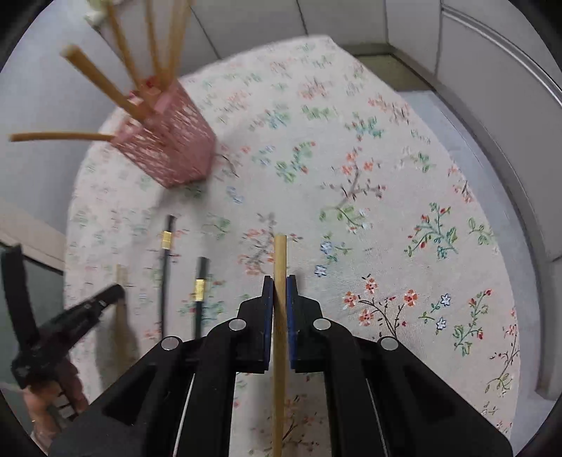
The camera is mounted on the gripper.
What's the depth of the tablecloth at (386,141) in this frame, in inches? 7.1 in
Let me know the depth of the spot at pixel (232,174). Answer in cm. 21.8 cm
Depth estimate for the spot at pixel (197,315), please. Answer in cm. 16.6 cm
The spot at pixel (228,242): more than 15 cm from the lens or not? yes
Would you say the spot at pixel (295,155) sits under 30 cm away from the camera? yes
